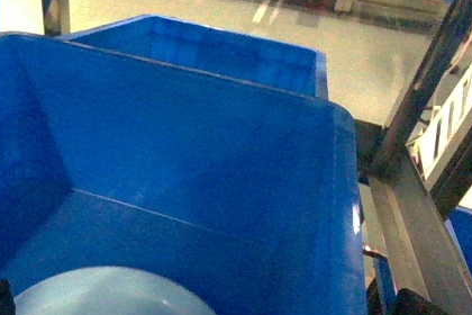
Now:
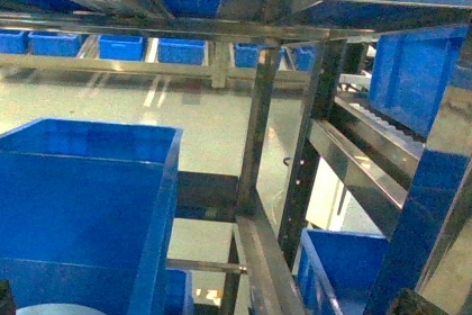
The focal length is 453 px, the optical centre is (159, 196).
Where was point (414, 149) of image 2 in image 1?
out of view
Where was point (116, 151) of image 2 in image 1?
[231, 69]
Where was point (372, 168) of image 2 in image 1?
out of view
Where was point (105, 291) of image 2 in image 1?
[207, 263]
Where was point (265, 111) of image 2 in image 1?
[451, 44]
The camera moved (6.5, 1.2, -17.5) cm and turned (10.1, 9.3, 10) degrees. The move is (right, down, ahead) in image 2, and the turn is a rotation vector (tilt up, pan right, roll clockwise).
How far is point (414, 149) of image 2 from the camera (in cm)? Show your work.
Match in image 1: out of view, so can't triangulate
Estimated depth ≈ 58.9 cm
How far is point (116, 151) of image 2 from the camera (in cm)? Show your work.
Match in image 1: (231, 69)
Lens distortion: small
Corrected for the turn = (231, 69) rotated by (-10.1, -9.3, -10) degrees = (141, 149)
Parallax in x = 141 − 116 = 25 px
Pixels from centre = 141 − 159 = -18 px
Depth = (focal length × move right − pixels from centre × move ahead) / parallax = (453 × 6.5 − (-18) × (-17.5)) / 25 = (2944.5 − 315) / 25 = 2629.5 / 25 = 105.2 cm
